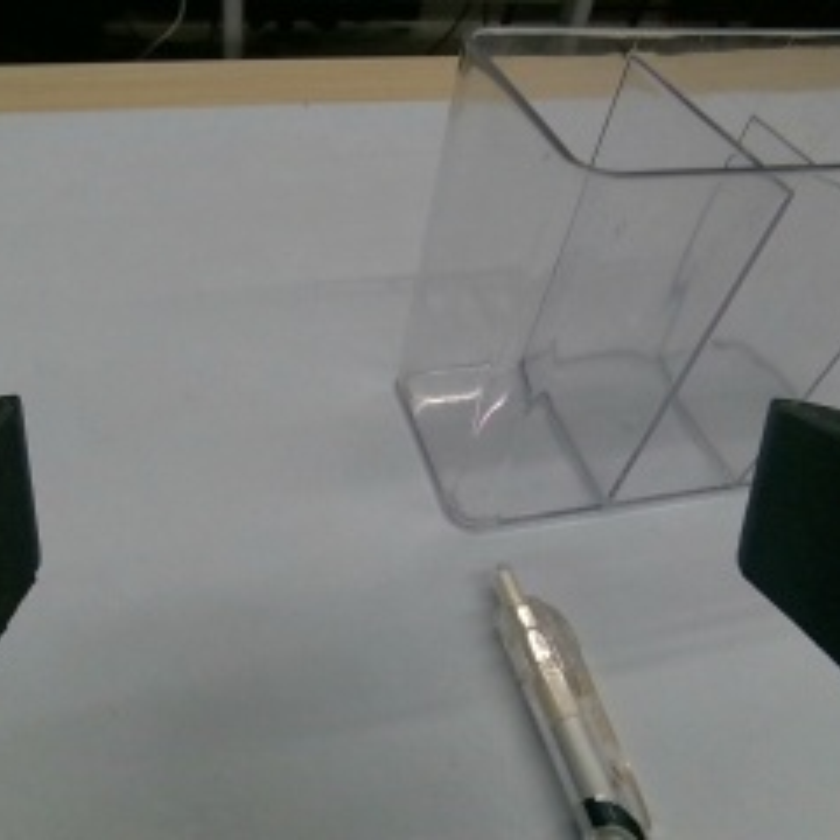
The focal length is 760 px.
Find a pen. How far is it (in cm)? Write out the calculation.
Pixel: (544, 649)
Endpoints: (537, 717), (595, 693)
Apparent size = sqrt((595 - 537)**2 + (717 - 693)**2) = 63 px
Physical size ~ 1.4 cm
Depth = focal length * physical size / apparent size = 760 * 1.4 / 63 = 16.9 cm
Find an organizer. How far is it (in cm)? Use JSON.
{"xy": [733, 232], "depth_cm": 14.9}
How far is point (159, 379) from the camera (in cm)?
22.6
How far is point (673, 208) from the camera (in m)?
0.143
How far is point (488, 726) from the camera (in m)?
0.164
